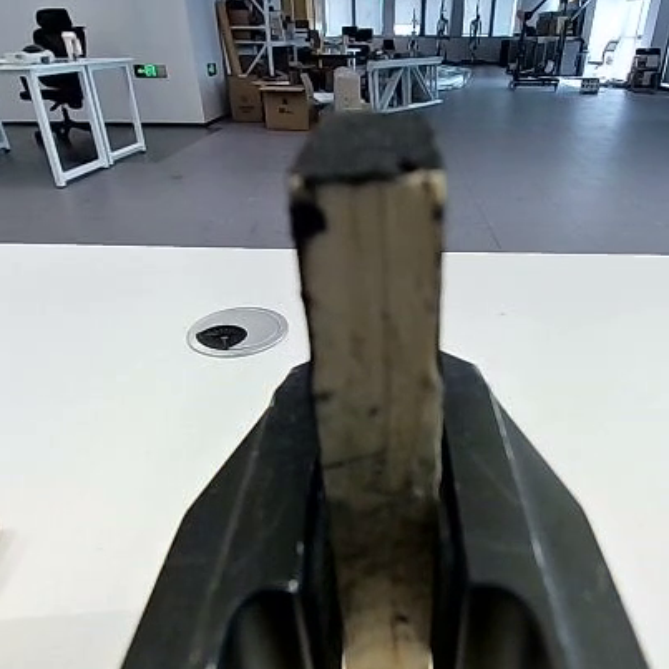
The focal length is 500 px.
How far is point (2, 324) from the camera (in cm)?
30.7
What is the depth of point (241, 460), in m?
0.062
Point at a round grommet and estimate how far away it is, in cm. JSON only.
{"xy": [238, 331], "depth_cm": 29.7}
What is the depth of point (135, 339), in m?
0.292
